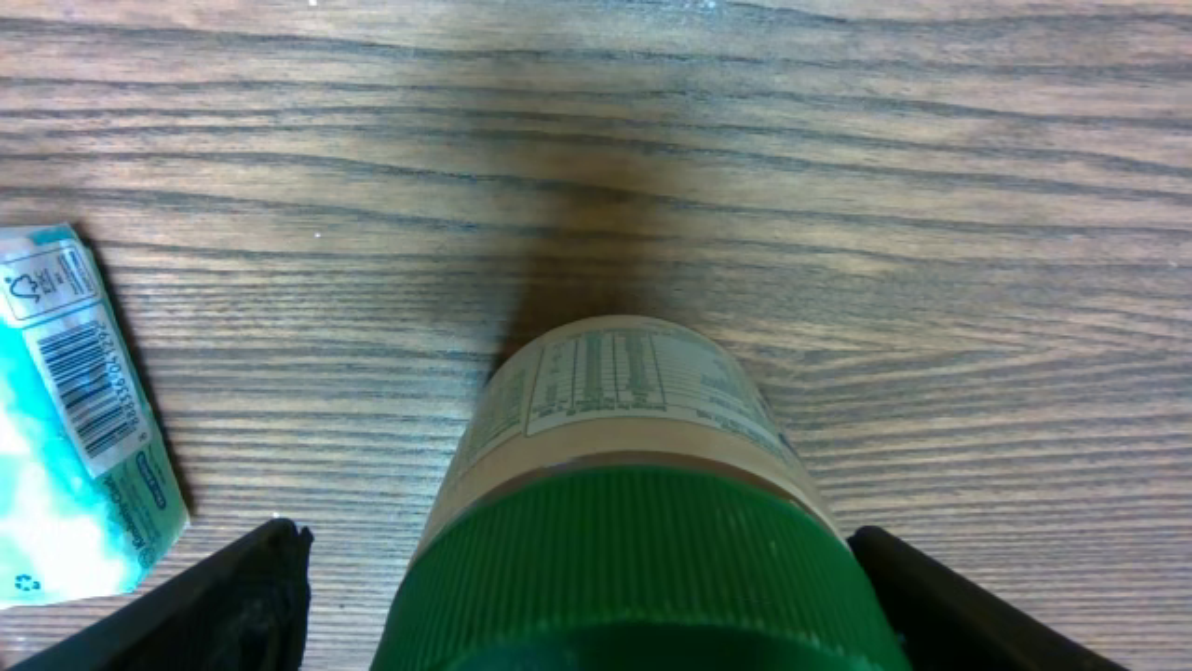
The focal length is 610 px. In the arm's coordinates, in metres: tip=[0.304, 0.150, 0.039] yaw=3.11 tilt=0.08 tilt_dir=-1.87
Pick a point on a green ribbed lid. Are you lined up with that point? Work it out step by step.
Green ribbed lid: at (630, 567)
Spot straight below the gripper: (586, 416)
Error right in the image ≈ 0.003 m
Error up in the image ≈ 0.022 m (measured in the arm's xy plane; from this camera angle, the point appears below the landing spot)
Image right, in the arm's axes = (cos(yaw), sin(yaw)) = (cos(3.11), sin(3.11)) = (-1.000, 0.032)
Image up, in the arm's axes = (-sin(yaw), cos(yaw)) = (-0.032, -1.000)
Move = error right × image right + error up × image up = 0.003 × (-1.000, 0.032) + 0.022 × (-0.032, -1.000) = (-0.004, -0.022) m
New position = tip + move = (0.304, 0.150) + (-0.004, -0.022) = (0.300, 0.128) m
Length of the move = √((-0.004)² + (-0.022)²) = 0.022 m
Lined up (within 0.02 m)? 0.022 ≥ 0.02, so no
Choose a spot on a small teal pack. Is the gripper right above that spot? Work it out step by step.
Small teal pack: at (94, 509)
Spot straight below the gripper: (586, 416)
Error right in the image ≈ -0.100 m
Error up in the image ≈ -0.009 m
Image right, in the arm's axes = (cos(yaw), sin(yaw)) = (cos(3.11), sin(3.11)) = (-1.000, 0.032)
Image up, in the arm's axes = (-sin(yaw), cos(yaw)) = (-0.032, -1.000)
Move = error right × image right + error up × image up = -0.100 × (-1.000, 0.032) + (-0.009) × (-0.032, -1.000) = (0.100, 0.006) m
New position = tip + move = (0.304, 0.150) + (0.100, 0.006) = (0.404, 0.156) m
Length of the move = √(0.100² + 0.006²) = 0.100 m
Lined up (within 0.02 m)? 0.100 ≥ 0.02, so no
